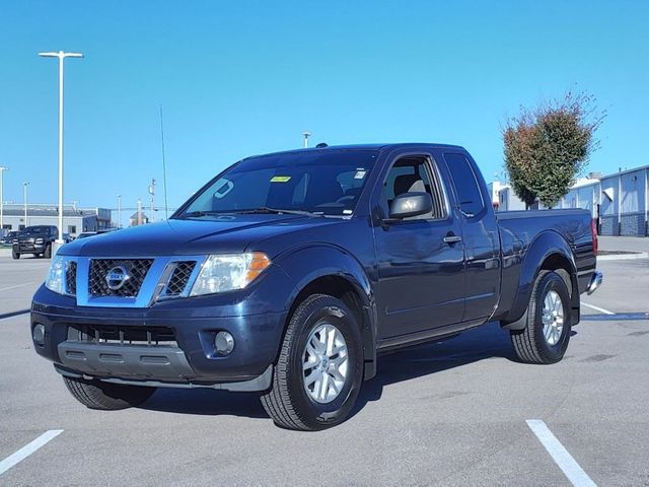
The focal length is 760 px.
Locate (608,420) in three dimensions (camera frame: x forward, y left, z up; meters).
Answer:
(5.53, -2.07, -1.29)

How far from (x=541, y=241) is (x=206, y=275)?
4.08 m

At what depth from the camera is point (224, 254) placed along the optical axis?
15.6 ft

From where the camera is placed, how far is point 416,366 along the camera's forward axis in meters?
7.77

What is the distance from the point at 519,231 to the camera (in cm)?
735

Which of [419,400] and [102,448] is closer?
[102,448]

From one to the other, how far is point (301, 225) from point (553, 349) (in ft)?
12.0

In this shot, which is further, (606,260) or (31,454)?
(606,260)

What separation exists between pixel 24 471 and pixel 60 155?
33.1 m

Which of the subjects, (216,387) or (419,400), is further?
(419,400)

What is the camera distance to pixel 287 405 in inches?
194

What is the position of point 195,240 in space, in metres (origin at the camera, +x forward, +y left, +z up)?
(4.89, 0.83, 0.02)

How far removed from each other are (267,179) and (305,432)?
232 cm

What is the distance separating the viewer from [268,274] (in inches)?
188

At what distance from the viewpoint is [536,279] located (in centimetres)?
757

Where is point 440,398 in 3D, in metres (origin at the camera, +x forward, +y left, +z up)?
(6.27, -0.96, -1.28)

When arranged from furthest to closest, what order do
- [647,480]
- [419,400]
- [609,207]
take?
1. [609,207]
2. [419,400]
3. [647,480]

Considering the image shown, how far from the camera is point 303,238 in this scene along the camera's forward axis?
511 cm

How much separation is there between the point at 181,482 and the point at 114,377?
42.2 inches

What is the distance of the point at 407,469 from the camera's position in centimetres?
446

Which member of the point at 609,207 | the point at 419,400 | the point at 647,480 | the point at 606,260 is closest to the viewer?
the point at 647,480

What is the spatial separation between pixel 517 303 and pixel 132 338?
3910mm

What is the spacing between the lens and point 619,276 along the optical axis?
18688mm
